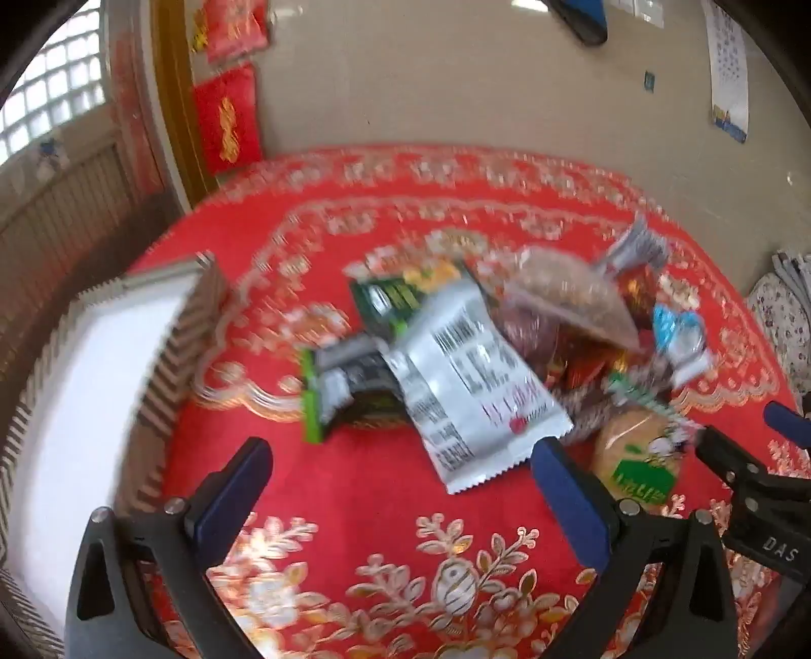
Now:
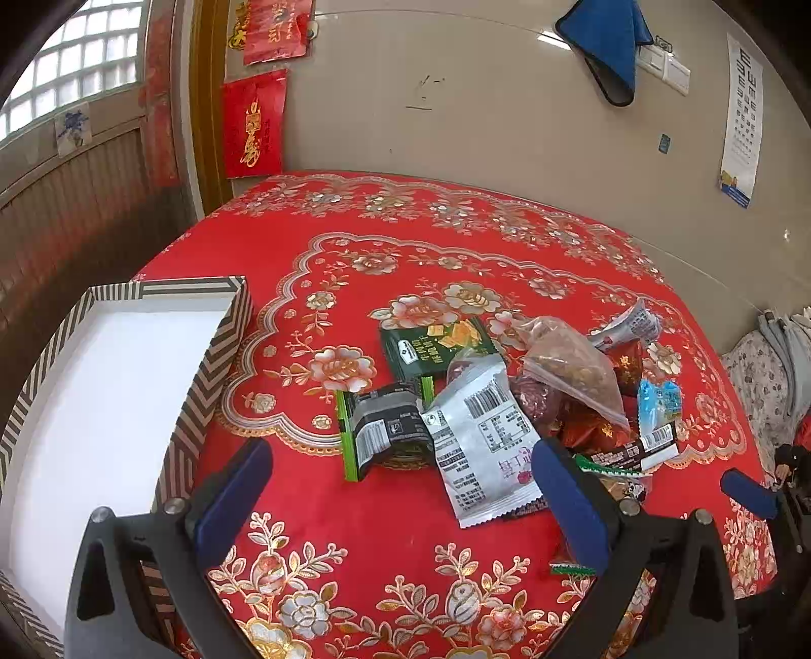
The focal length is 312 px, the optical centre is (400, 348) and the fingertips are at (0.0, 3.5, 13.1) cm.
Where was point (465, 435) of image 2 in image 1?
[437, 377]
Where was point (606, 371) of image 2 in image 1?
[612, 295]
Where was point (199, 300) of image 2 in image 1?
[173, 285]
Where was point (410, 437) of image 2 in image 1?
[373, 386]
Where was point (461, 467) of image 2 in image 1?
[437, 417]
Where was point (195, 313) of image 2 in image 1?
[173, 299]
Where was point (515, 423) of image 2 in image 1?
[498, 356]
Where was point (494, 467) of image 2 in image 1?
[477, 413]
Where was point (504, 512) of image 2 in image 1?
[499, 472]
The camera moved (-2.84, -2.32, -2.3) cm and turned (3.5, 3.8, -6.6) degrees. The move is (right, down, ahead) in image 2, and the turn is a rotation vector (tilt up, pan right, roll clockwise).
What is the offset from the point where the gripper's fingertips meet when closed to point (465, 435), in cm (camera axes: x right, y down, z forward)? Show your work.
Same point in image 1: (437, 377)
Lens distortion: small
Without the rotation = (437, 377) rotated by (-3.5, -3.8, 6.6) degrees = (412, 399)
Parallax in x = 412 − 465 = -53 px
Pixels from centre = 412 − 400 = 12 px
Depth = (focal length × move right − pixels from centre × move ahead) ÷ parallax = (312 × (-2.84) − 12 × (-2.3)) ÷ (-53) = (-886.08 − (-27.6)) ÷ (-53) = -858.48 ÷ (-53) = 16.2 cm
Right of the camera ≈ 3.5 cm
Down from the camera ≈ 4.7 cm
From the fingertips = (right, down, depth) − fingertips = (3.5, 4.7, 16.2) − (0.0, 3.5, 13.1) = (3.5, 1.2, 3.1) cm
Between the fingers? no
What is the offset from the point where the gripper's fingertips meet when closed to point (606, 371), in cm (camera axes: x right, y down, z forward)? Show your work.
Same point in image 1: (612, 295)
Lens distortion: too large to triangulate
Estimated depth ≈ 17.9 cm
Right of the camera ≈ 14.1 cm
Down from the camera ≈ 1.6 cm
From the fingertips = (right, down, depth) − fingertips = (14.1, 1.6, 17.9) − (0.0, 3.5, 13.1) = (14.1, -1.9, 4.8) cm
Between the fingers? no
